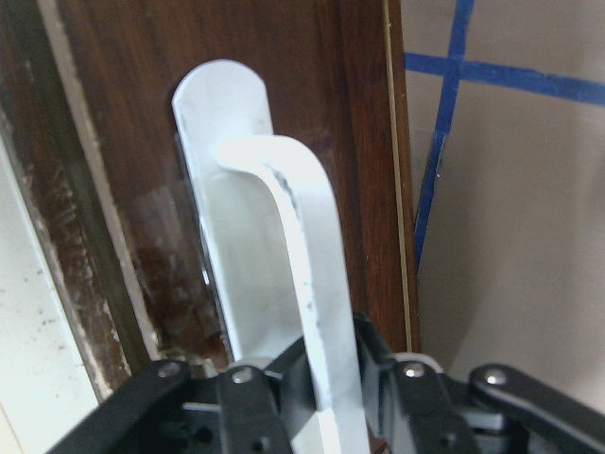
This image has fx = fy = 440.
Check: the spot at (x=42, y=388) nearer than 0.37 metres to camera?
Yes.

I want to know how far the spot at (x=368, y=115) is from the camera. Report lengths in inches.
9.7

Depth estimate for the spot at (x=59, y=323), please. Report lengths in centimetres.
15.8

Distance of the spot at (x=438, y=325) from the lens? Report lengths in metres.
0.307

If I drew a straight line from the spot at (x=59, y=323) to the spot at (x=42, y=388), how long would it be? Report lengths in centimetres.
2.4

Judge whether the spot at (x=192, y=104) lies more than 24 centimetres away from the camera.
No.

